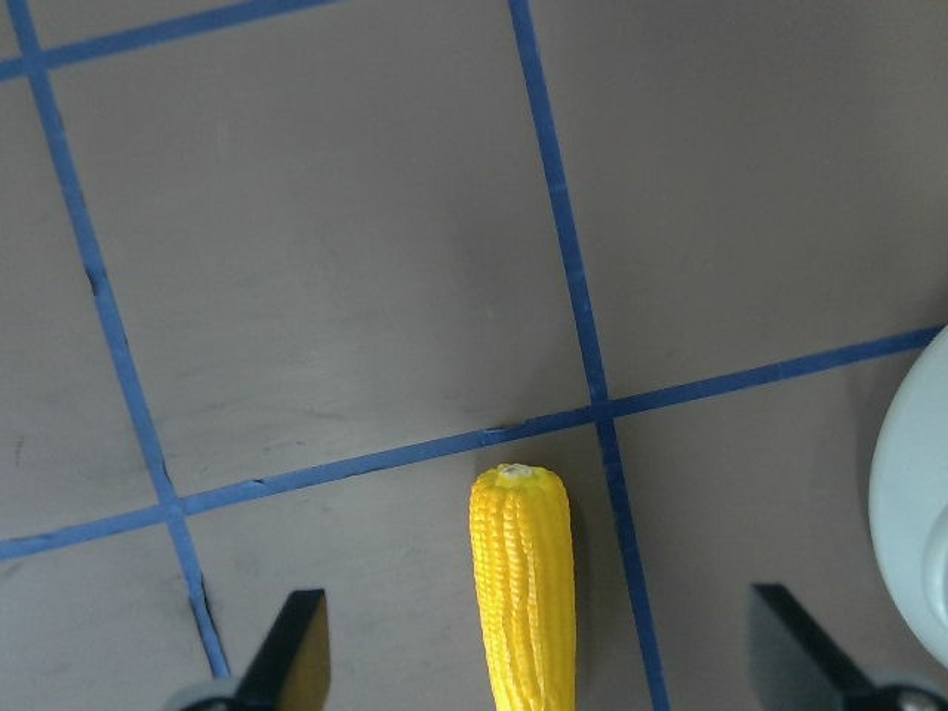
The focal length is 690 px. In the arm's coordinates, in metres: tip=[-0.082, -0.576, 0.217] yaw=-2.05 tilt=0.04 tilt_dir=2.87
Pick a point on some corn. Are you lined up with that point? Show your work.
Corn: pixel (522, 541)
Spot straight below the gripper: (497, 405)
Offset right in the picture: about 0.011 m
Offset up in the picture: about -0.058 m
Picture right, in the arm's axes = (cos(yaw), sin(yaw)) = (cos(-2.05), sin(-2.05)) = (-0.461, -0.887)
Picture up, in the arm's axes = (-sin(yaw), cos(yaw)) = (0.887, -0.461)
Move = offset right * picture right + offset up * picture up = 0.011 * (-0.461, -0.887) + (-0.058) * (0.887, -0.461) = (-0.057, 0.017) m
New position = tip + move = (-0.082, -0.576) + (-0.057, 0.017) = (-0.139, -0.559) m
Distance to move = sqrt((-0.057)^2 + 0.017^2) = 0.059 m
Lined up (within 0.02 m)? 0.059 >= 0.02, so no
